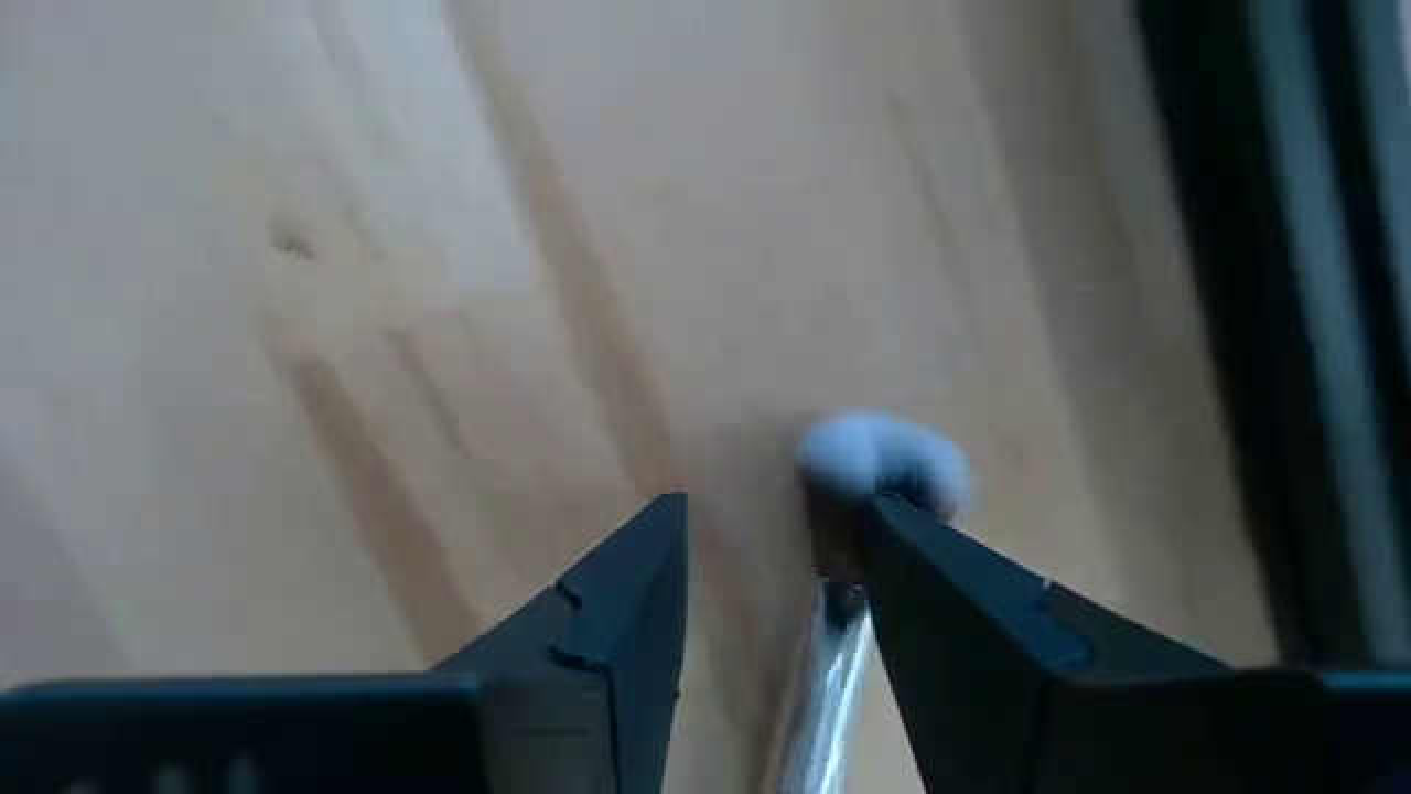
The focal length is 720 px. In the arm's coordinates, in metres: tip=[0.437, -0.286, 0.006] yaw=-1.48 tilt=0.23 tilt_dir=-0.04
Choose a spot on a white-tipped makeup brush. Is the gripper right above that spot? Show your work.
White-tipped makeup brush: at (876, 466)
Where the gripper would land: (787, 512)
Gap right in the image ~ 0.014 m
Gap up in the image ~ 0.008 m
Image right, in the arm's axes = (cos(yaw), sin(yaw)) = (cos(-1.48), sin(-1.48)) = (0.091, -0.996)
Image up, in the arm's axes = (-sin(yaw), cos(yaw)) = (0.996, 0.091)
Move = gap right * image right + gap up * image up = 0.014 * (0.091, -0.996) + 0.008 * (0.996, 0.091) = (0.009, -0.013) m
New position = tip + move = (0.437, -0.286) + (0.009, -0.013) = (0.446, -0.299) m
Length of the move = sqrt(0.009**2 + (-0.013)**2) = 0.016 m
Lined up (within 0.02 m)? 0.016 < 0.02, so yes
